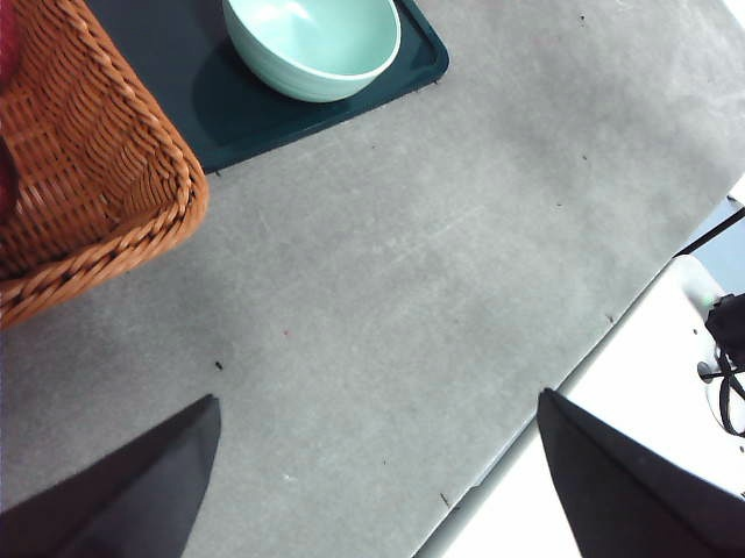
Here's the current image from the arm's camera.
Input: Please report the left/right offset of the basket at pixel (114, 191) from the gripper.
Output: Left 14.4cm
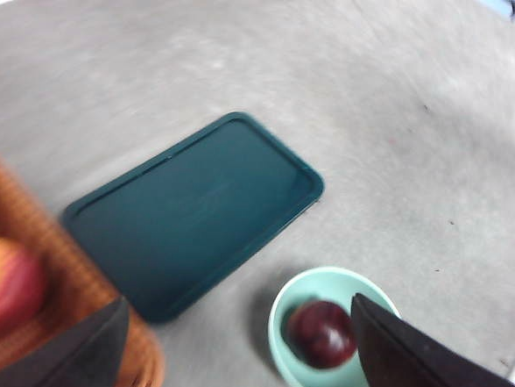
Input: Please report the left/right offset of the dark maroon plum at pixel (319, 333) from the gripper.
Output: Right 6.4cm
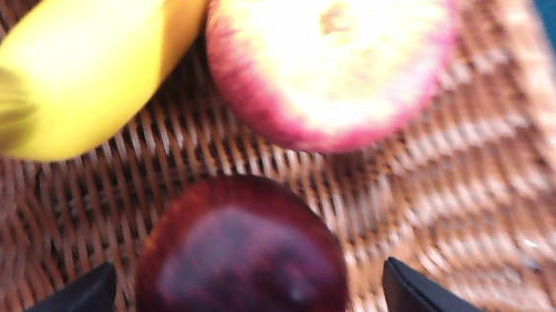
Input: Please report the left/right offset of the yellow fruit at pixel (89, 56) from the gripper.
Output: Left 4.0cm
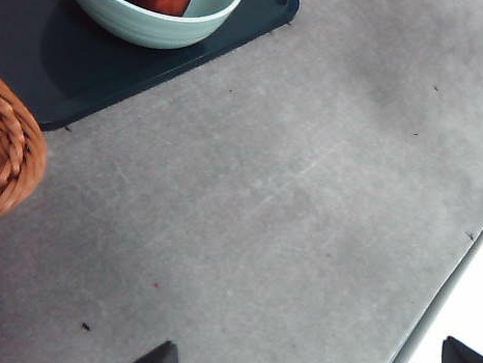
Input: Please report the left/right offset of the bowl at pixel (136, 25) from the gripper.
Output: Left 11.0cm
